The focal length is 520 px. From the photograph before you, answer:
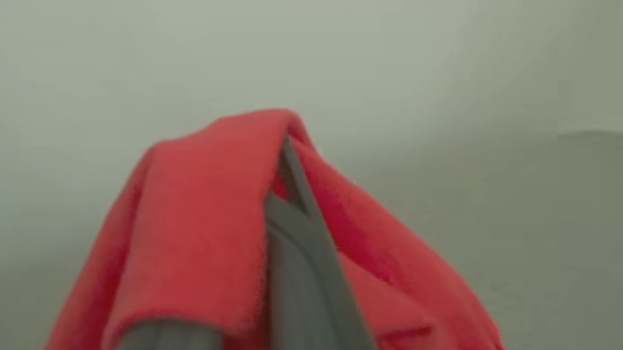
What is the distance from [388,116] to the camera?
96.4cm

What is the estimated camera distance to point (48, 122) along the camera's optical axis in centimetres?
63.9

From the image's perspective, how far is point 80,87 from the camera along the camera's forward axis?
0.637 m

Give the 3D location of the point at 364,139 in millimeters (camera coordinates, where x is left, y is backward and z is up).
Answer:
(-90, -964, 65)

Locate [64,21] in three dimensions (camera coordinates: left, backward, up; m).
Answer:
(0.294, -0.583, 0.185)

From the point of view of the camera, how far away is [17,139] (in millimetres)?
626

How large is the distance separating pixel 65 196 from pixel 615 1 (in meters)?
1.101

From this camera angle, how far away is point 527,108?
46.31 inches

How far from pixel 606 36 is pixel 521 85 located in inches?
8.93

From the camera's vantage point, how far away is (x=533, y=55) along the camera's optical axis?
3.553 feet

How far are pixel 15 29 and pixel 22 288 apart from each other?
317 millimetres

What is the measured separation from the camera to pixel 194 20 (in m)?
0.671

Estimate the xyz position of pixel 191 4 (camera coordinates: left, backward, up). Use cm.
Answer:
(15.5, -65.8, 22.2)

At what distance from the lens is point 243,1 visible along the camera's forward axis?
694mm

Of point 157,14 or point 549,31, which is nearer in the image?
point 157,14

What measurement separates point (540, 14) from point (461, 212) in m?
0.606

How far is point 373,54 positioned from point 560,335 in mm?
533

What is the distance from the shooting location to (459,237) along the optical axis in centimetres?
55.2

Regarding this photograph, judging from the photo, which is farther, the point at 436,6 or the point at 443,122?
the point at 443,122

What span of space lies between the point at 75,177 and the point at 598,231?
0.639 metres

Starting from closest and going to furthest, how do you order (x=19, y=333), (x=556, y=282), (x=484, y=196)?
(x=19, y=333) → (x=556, y=282) → (x=484, y=196)

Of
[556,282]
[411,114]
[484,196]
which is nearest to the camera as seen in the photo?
[556,282]

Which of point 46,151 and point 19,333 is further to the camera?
point 46,151
